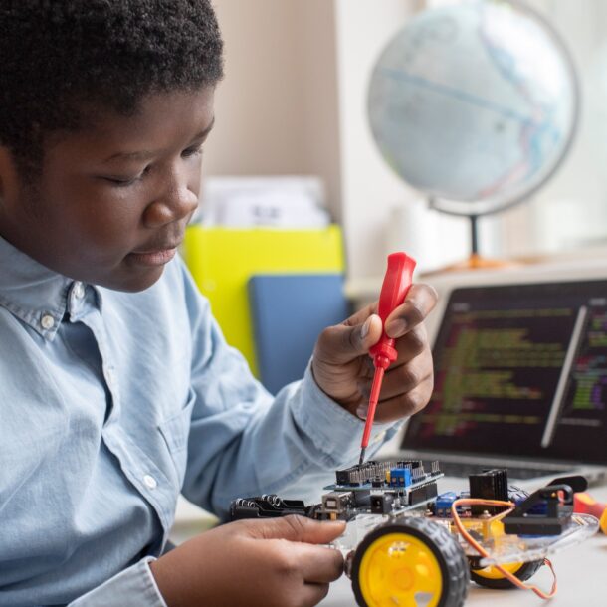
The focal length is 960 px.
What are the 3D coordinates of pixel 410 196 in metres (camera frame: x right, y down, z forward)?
(0.25, -0.25, 2.21)

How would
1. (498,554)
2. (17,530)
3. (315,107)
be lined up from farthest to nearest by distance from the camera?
(315,107), (17,530), (498,554)

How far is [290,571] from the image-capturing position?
57cm

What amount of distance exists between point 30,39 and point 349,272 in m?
1.56

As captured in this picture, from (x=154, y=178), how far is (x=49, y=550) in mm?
287

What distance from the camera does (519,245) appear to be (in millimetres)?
2139

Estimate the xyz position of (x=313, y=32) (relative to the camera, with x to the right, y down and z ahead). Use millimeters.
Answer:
(25, -651, 2301)

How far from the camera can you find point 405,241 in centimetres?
196

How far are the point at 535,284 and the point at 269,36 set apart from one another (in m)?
1.33

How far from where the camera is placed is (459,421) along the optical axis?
1.21 m

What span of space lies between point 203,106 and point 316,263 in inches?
53.4

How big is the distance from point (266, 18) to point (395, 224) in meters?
0.72

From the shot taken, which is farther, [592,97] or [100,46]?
[592,97]

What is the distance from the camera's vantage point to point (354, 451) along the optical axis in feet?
2.89

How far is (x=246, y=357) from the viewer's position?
1906mm

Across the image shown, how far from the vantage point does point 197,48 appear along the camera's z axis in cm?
66

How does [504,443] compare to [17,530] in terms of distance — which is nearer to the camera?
[17,530]

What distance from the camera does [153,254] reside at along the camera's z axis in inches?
27.6

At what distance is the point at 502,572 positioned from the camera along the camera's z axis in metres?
0.60

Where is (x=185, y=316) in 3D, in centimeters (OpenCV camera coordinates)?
(-12, 1, 97)

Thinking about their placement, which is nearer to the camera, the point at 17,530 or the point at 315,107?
the point at 17,530

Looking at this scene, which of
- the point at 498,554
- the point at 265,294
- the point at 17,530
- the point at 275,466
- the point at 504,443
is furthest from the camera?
the point at 265,294

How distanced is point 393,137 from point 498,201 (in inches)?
10.1
